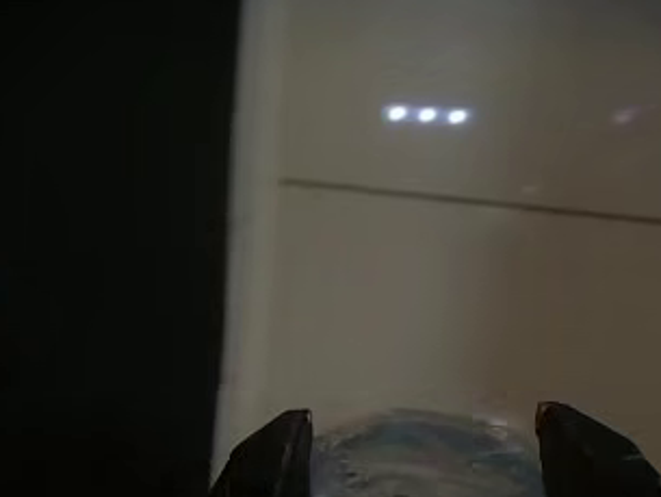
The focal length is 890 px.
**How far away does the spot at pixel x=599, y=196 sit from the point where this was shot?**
80.8 centimeters

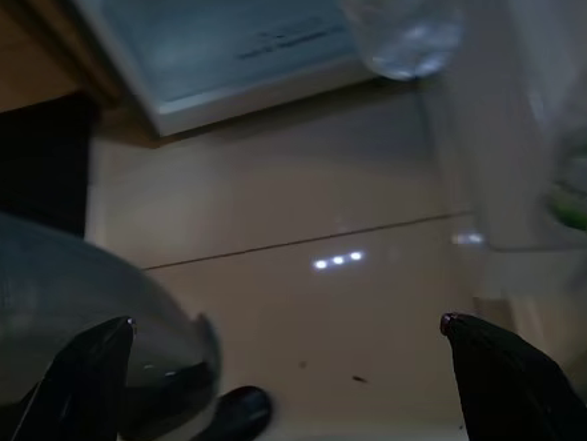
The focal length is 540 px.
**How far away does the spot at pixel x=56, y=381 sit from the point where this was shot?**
7.9 centimeters

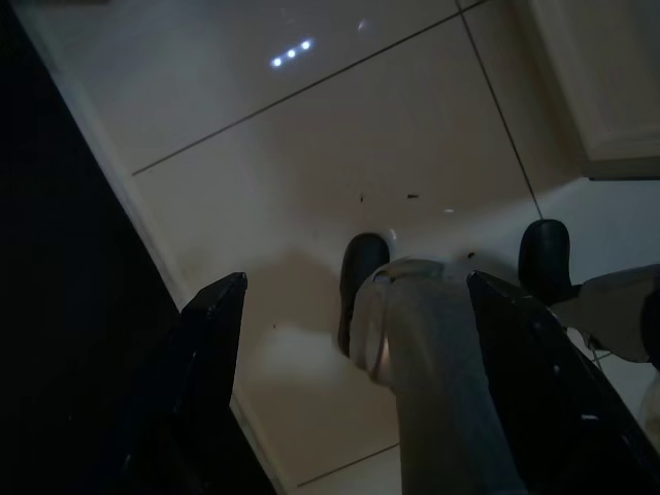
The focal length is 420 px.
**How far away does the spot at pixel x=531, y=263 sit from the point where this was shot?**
62.7 centimeters

